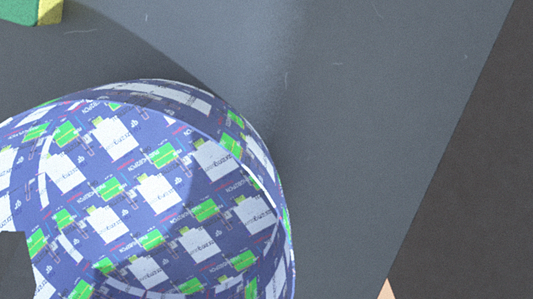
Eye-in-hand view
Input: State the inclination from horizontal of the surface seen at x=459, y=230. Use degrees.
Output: 90°
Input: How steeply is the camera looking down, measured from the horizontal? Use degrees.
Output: 68°
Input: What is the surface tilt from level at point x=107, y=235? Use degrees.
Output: 0°
